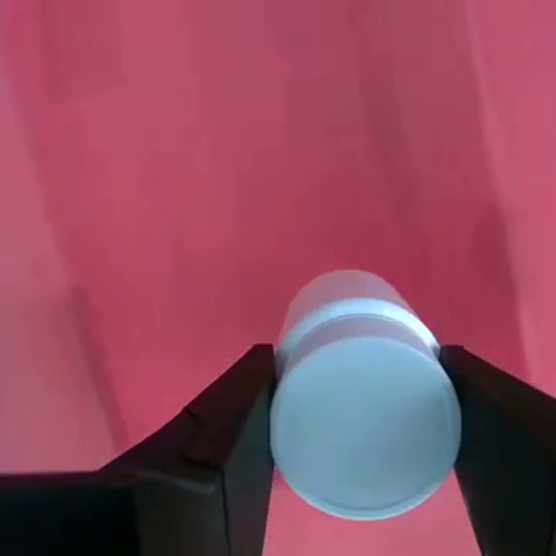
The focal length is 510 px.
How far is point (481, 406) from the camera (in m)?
0.08
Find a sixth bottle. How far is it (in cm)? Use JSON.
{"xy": [359, 393], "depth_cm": 8.9}
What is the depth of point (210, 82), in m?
0.18
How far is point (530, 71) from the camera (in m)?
0.17
